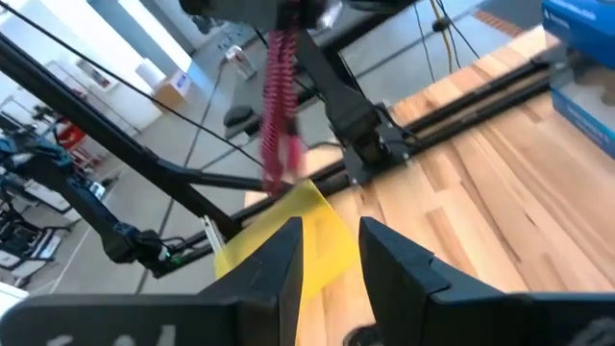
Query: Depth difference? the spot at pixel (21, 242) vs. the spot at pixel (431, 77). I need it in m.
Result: 1.82
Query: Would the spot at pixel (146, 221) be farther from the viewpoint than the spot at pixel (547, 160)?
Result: Yes.
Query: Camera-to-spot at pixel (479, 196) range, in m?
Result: 0.47
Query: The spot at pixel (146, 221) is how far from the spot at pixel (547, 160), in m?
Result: 3.40
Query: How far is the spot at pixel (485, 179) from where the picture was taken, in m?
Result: 0.49
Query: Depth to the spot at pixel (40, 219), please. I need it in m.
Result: 4.28
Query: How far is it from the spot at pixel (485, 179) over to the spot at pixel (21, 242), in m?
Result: 5.33
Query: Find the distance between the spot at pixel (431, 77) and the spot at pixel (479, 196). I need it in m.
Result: 1.93
